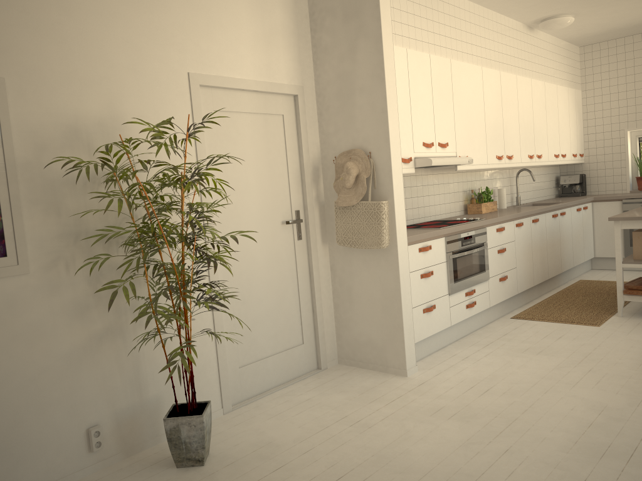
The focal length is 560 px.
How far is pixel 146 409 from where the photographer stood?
2.97 m

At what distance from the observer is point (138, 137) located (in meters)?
2.95

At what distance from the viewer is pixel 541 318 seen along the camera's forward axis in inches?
193

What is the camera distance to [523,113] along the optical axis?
5936mm

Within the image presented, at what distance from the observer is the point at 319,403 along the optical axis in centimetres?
341

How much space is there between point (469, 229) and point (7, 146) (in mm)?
3369

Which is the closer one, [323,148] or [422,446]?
[422,446]

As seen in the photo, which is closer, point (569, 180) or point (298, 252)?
point (298, 252)

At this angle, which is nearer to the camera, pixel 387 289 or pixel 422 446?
pixel 422 446

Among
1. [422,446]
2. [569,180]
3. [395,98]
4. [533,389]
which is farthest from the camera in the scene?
[569,180]

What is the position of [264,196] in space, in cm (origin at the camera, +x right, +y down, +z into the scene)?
(-37, -26, 366)

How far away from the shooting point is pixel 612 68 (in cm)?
713

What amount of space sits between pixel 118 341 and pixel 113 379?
193 mm

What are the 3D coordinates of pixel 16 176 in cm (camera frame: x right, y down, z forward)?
(-136, -27, 249)

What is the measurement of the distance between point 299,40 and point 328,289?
1.78 meters

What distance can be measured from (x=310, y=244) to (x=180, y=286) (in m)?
1.47

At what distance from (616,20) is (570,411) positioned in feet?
16.4

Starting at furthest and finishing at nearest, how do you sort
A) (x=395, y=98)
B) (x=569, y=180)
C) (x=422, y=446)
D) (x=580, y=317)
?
(x=569, y=180), (x=580, y=317), (x=395, y=98), (x=422, y=446)

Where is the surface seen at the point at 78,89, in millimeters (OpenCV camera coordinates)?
(-1184, -720, 2716)

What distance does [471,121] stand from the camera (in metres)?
5.06

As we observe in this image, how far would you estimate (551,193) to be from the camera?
7466 millimetres

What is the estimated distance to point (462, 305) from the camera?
443 centimetres

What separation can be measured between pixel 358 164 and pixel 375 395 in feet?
4.95
